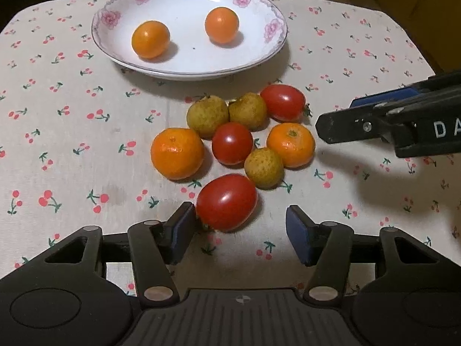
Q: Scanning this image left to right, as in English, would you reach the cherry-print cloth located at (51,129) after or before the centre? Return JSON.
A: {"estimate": "before"}
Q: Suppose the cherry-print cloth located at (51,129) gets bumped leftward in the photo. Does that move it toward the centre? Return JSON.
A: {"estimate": "no"}
